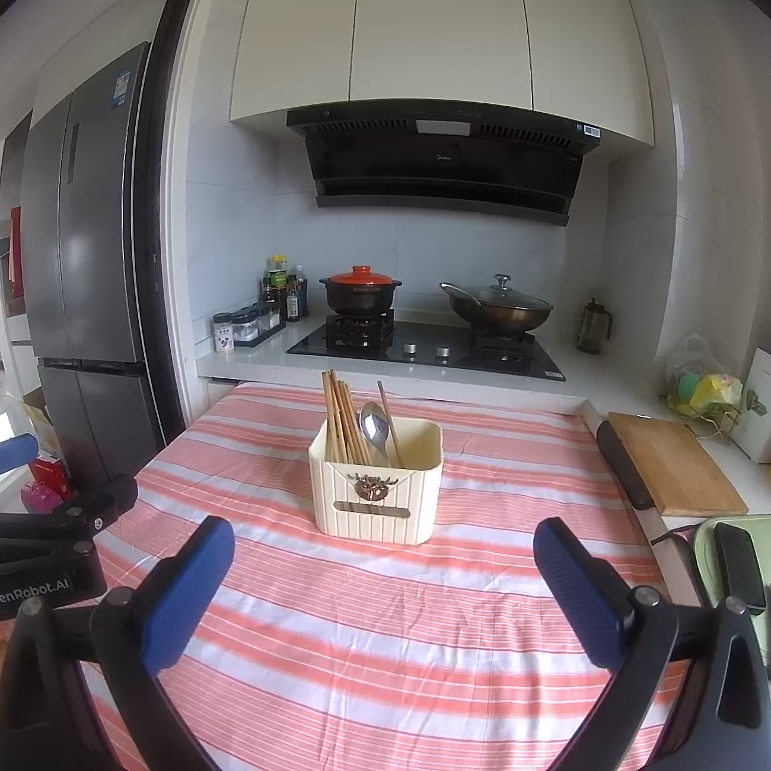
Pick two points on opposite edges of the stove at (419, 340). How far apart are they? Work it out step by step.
Physical span ≈ 75.1 cm
Opposite edges: (315, 330), (546, 353)
Span in pixels = sqrt((546 - 315)^2 + (353 - 330)^2) = 232 px
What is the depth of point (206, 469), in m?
0.583
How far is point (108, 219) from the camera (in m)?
0.721
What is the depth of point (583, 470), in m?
0.613
